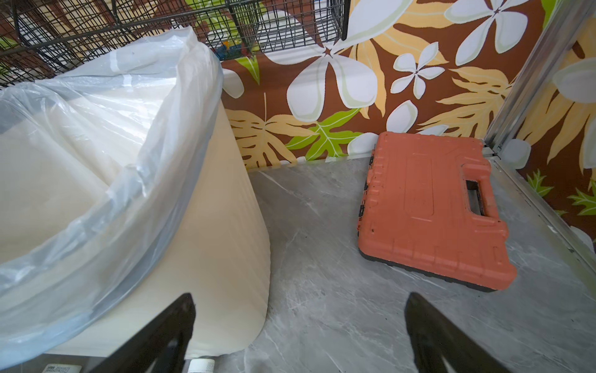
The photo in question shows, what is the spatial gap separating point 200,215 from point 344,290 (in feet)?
0.86

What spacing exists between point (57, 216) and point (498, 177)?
0.70m

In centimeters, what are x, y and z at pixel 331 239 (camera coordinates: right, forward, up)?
(6.4, 38.1, -9.1)

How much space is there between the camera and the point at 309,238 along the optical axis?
390 millimetres

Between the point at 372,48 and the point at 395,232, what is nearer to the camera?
the point at 395,232

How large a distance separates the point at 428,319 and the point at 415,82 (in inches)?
17.93

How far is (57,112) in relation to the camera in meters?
0.24

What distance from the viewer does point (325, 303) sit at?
1.040 feet

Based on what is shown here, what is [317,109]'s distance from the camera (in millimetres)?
455

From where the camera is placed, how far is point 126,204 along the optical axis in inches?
3.46

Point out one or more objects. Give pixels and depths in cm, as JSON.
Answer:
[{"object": "case", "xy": [429, 206], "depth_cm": 32.8}]

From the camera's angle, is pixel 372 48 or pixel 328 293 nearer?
pixel 328 293

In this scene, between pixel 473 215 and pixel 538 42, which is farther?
pixel 538 42

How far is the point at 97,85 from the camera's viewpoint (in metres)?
0.23

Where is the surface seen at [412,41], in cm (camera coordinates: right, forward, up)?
(20.3, 36.7, 23.6)

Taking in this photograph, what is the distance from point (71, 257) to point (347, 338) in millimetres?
310

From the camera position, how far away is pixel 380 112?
1.508 feet

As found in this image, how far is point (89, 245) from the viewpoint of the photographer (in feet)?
0.26
